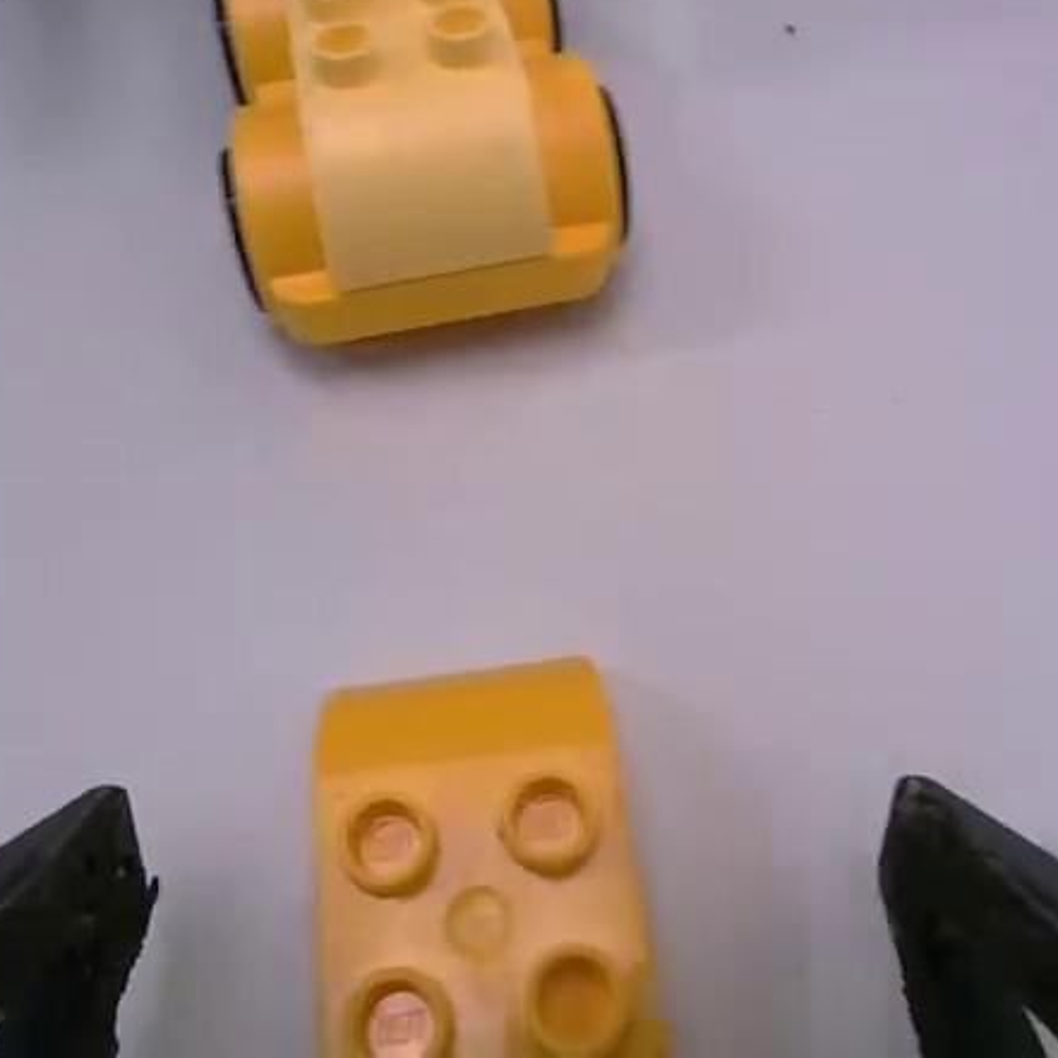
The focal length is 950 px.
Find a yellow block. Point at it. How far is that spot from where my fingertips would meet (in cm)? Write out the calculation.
Where the fingertips would meet: at (513, 838), depth ≈ 9.5 cm
Yellow block: at (481, 888), depth ≈ 9.0 cm
Forward = object depth - fingertip depth = 9.0 - 9.5 = -0.5 cm
Right of the fingertips ≈ -0.3 cm
Down from the fingertips ≈ 0.3 cm
Straight-line distance = √(forward² + right² + down²) = √((-0.5)² + (-0.3)² + 0.3²) = 0.7 cm
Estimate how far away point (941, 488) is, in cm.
13.5
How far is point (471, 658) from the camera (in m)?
0.125
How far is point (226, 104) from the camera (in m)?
0.193
